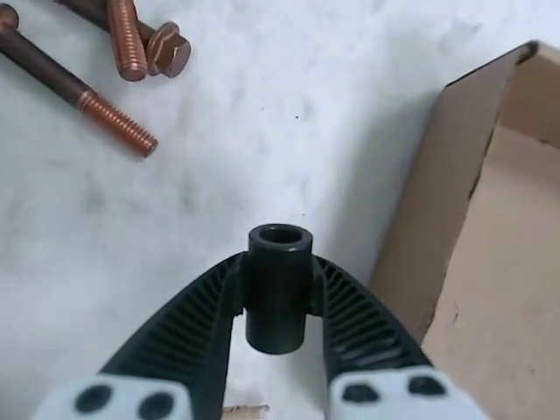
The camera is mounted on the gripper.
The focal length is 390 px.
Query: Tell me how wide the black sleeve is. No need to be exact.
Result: Approximately 2 cm
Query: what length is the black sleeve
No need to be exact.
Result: Approximately 4 cm
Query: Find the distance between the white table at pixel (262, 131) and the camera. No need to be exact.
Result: Approximately 17 cm
